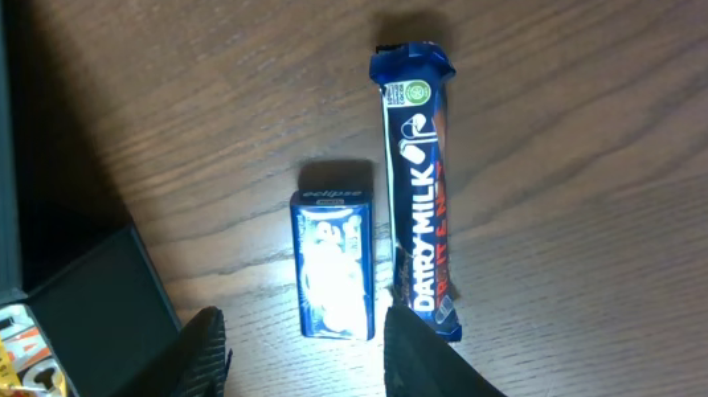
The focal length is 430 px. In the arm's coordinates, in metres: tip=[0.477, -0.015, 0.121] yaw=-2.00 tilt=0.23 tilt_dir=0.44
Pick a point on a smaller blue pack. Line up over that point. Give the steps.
Smaller blue pack: pixel (331, 212)
Spot straight below the gripper: (344, 180)
Error right in the picture ~ -0.004 m
Error up in the picture ~ -0.010 m
Picture right, in the arm's axes = (cos(yaw), sin(yaw)) = (cos(-2.00), sin(-2.00)) = (-0.416, -0.909)
Picture up, in the arm's axes = (-sin(yaw), cos(yaw)) = (0.909, -0.416)
Move = error right * picture right + error up * picture up = -0.004 * (-0.416, -0.909) + (-0.010) * (0.909, -0.416) = (-0.007, 0.008) m
Target = tip + move = (0.477, -0.015) + (-0.007, 0.008) = (0.470, -0.007) m
Distance to move = sqrt((-0.007)**2 + 0.008**2) = 0.011 m
Already lined up (within 0.02 m)? 0.011 < 0.02, so yes
